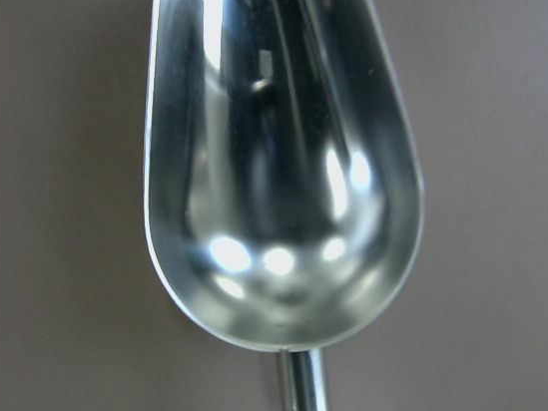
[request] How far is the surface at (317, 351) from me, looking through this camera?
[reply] 21.2 centimetres.
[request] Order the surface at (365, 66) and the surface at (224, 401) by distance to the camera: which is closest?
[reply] The surface at (365, 66).
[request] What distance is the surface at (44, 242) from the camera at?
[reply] 20.2 centimetres.
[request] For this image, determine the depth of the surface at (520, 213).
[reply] 20.3 centimetres.
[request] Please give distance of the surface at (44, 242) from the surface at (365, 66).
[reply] 15.5 centimetres.
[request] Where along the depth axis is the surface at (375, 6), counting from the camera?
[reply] 18.2 centimetres.
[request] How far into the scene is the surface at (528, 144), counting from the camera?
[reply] 19.6 centimetres.
